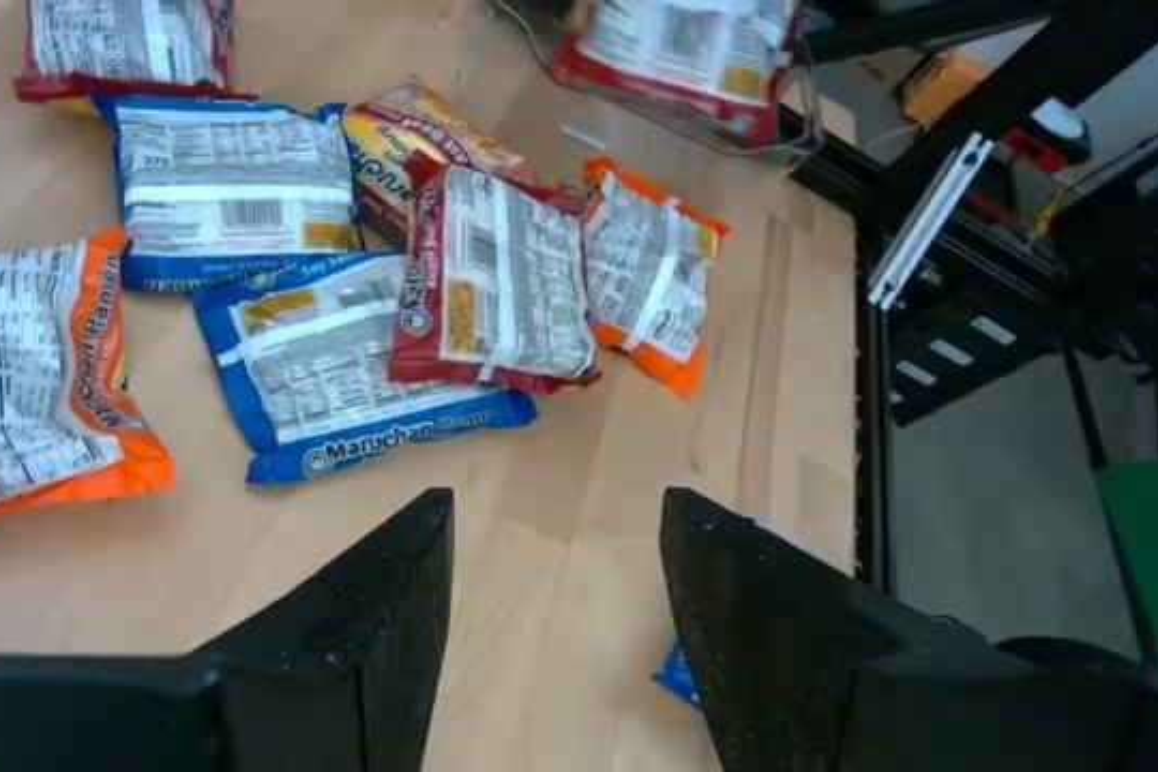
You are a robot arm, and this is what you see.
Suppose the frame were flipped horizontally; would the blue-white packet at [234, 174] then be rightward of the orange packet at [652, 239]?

Yes

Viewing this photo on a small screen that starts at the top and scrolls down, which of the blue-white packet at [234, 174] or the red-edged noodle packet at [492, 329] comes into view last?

The red-edged noodle packet

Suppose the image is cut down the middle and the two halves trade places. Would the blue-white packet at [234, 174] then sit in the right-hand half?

Yes

